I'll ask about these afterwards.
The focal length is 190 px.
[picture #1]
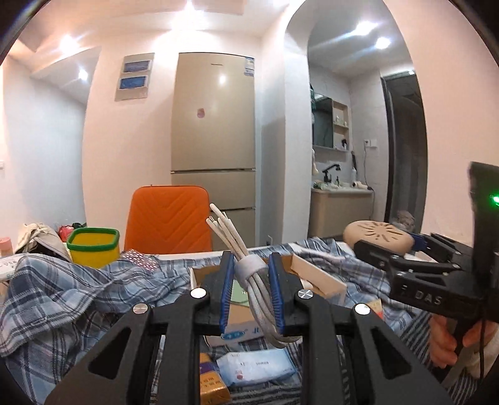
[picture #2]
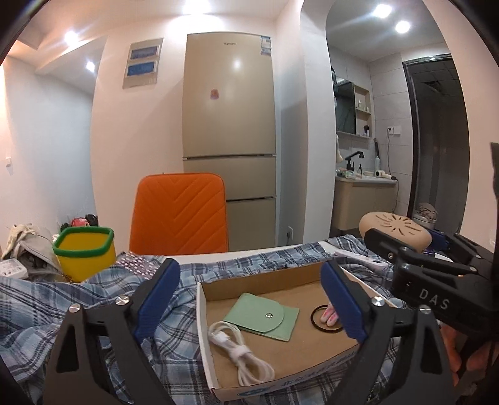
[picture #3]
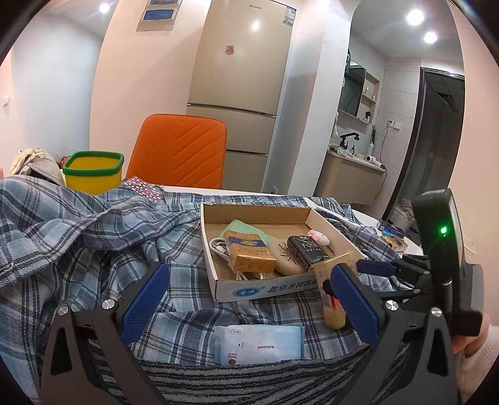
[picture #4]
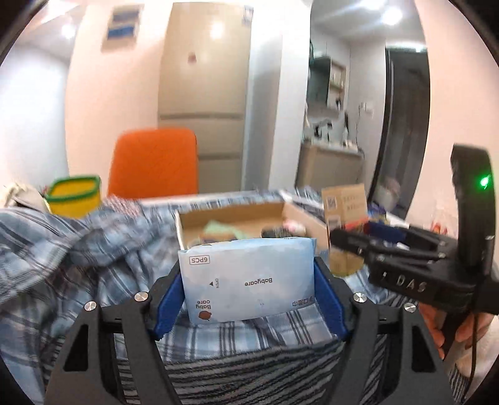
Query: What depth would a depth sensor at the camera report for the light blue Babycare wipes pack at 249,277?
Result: 93 mm
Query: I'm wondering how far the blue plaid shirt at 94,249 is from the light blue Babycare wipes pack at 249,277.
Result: 224 mm
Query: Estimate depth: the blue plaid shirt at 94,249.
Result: 186 mm
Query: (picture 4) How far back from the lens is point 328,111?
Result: 1812 mm
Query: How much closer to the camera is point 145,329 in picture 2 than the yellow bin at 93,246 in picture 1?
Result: 241 mm
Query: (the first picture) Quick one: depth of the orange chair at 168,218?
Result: 686 mm
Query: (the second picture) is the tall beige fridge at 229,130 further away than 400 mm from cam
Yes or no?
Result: yes
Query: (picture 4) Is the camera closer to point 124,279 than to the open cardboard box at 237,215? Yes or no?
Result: yes
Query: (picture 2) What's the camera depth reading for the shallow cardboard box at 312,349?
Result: 181 mm
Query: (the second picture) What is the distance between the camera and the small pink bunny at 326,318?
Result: 223 mm
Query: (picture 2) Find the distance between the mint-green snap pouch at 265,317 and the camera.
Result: 239 mm
